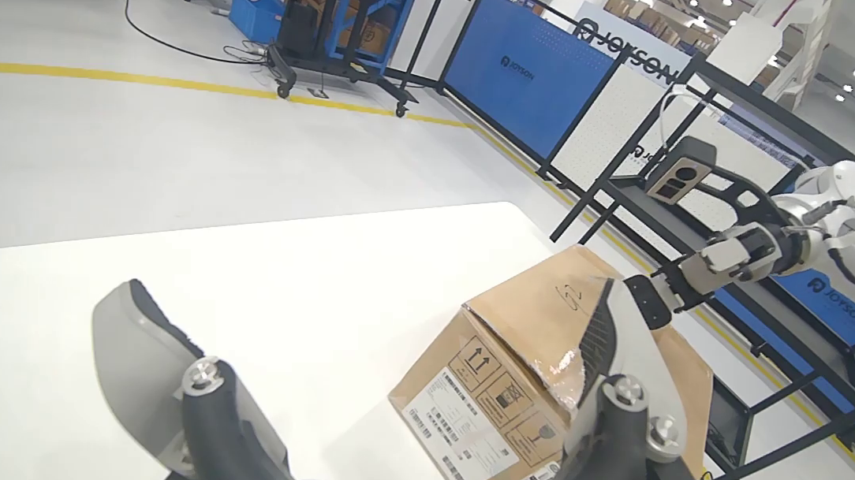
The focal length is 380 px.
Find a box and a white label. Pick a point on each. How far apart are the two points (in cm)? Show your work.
Box: pixel (504, 370), depth ≈ 30.4 cm
White label: pixel (448, 422), depth ≈ 35.8 cm
Offset in the image plane ≈ 7.6 cm
Depth offset = 35.8 - 30.4 = 5.4 cm
Distance = sqrt(offset in the image plane^2 + depth offset^2) = sqrt(7.6^2 + 5.4^2) = 9.3 cm
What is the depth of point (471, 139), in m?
3.254
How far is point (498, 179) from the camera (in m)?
2.872
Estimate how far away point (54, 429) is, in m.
0.262
